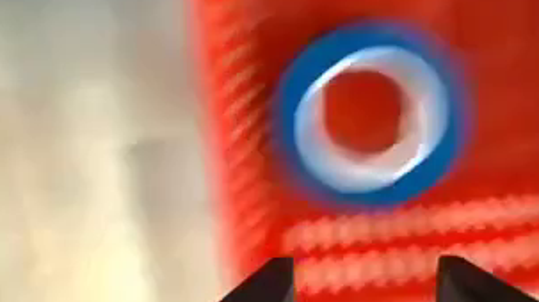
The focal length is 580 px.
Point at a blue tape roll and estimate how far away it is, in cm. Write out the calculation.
Location: (369, 39)
Edges: (274, 114), (465, 114)
Size in pixels = 465 - 274 = 191 px
Actual size ≈ 6.1 cm
Distance from the camera = focal length × actual size / size in pixels = 580 × 6.1 / 191 = 18.5 cm
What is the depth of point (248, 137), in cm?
16.4
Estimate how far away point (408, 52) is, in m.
0.173
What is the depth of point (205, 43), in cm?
14.4
